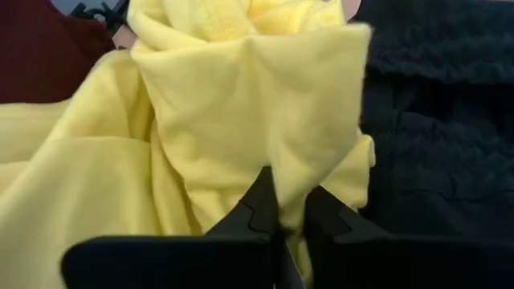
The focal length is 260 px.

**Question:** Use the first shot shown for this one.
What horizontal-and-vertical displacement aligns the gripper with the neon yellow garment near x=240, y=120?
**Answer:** Move 0.7in to the left and 1.2in up to align with the neon yellow garment near x=240, y=120.

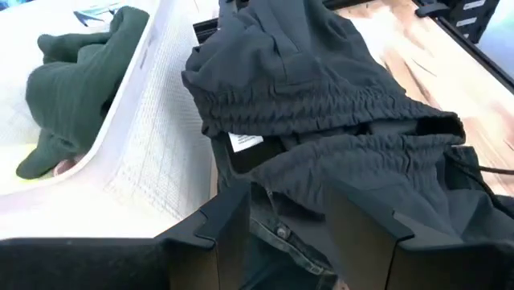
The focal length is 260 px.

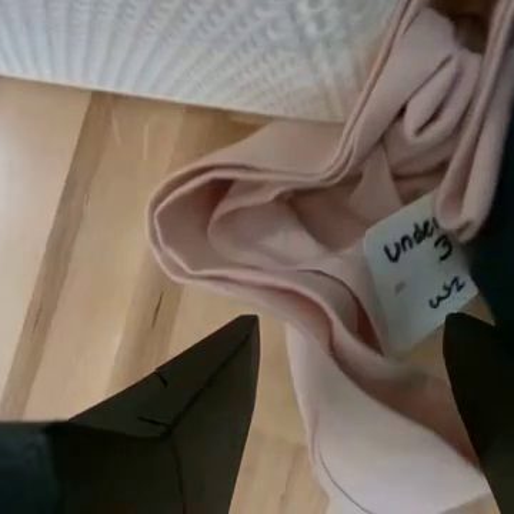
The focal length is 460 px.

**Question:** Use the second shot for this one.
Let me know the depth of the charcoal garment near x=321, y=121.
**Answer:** That's 8.7in.

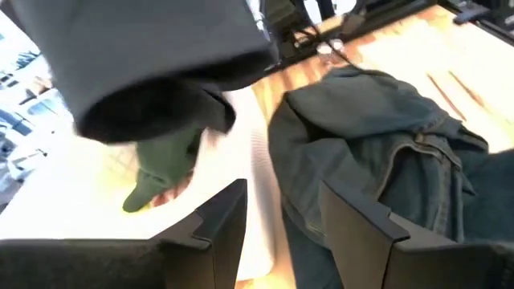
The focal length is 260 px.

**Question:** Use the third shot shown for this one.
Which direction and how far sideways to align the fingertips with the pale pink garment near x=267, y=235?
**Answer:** Roughly 0.8in to the left for the pale pink garment near x=267, y=235.

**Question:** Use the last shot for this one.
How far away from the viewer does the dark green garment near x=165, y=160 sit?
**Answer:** That's 13.8in.

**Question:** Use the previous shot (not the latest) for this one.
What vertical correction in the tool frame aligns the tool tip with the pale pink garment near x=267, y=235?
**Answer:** 0.6in up in the tool frame.

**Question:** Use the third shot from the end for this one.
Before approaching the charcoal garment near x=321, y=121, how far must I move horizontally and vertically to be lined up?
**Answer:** 1.7in to the right and 0.0in up, then it's aligned.

